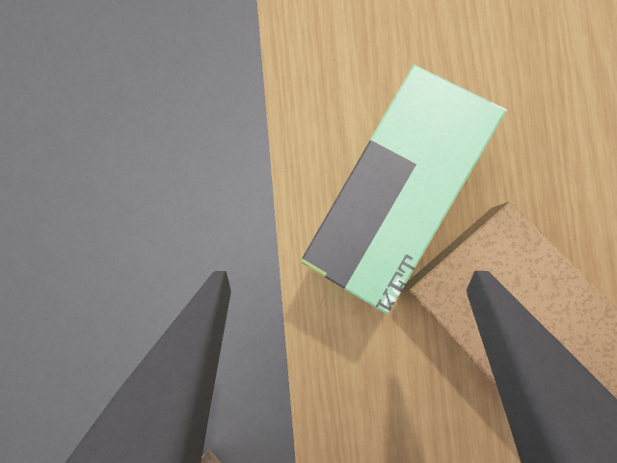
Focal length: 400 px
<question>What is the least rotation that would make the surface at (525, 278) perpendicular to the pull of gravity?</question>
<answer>approx. 0 degrees</answer>
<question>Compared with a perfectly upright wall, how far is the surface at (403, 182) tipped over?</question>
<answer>approx. 90 degrees</answer>
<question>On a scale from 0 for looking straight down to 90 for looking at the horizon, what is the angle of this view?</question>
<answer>approx. 8 degrees</answer>
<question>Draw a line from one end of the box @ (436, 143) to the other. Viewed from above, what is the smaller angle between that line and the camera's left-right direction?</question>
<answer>approx. 60 degrees</answer>
